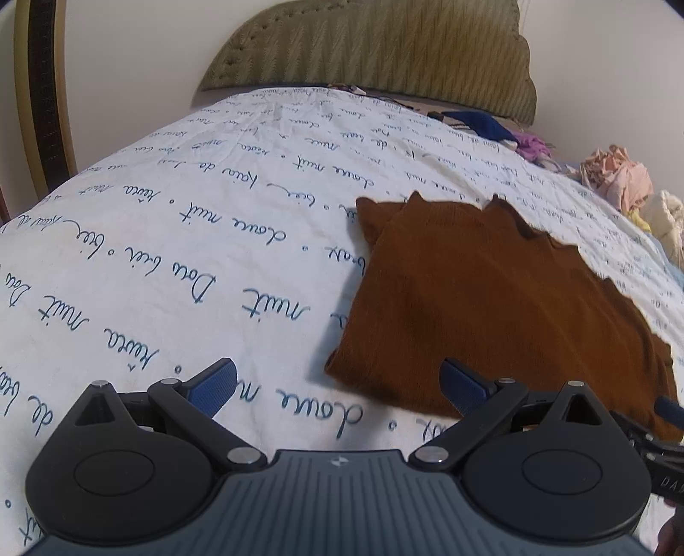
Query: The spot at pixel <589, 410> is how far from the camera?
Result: around 6.8 cm
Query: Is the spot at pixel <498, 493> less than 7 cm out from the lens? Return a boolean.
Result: true
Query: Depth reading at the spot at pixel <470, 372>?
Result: around 11.1 cm
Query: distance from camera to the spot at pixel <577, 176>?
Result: around 105.1 cm
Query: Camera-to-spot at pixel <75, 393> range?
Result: around 13.1 cm
